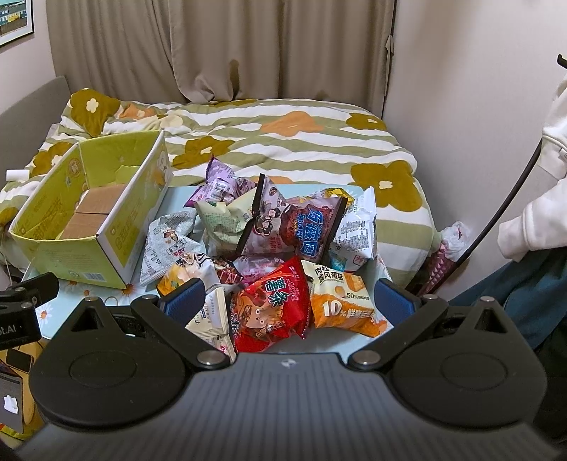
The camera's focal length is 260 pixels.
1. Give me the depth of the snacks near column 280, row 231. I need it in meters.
It's roughly 0.339m from the lens.
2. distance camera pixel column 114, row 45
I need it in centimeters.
Approximately 108.7cm.
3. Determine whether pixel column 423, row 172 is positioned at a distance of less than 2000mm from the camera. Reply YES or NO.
YES
